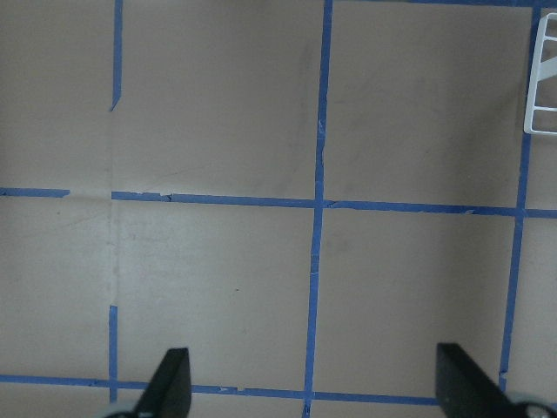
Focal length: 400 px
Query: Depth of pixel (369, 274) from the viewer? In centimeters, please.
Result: 48.6 centimeters
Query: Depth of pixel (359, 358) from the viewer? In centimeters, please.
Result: 49.5 centimeters
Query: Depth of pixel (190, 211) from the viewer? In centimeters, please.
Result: 48.5 centimeters
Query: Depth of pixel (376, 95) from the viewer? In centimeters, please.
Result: 46.7 centimeters
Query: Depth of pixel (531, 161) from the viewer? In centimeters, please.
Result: 46.9 centimeters
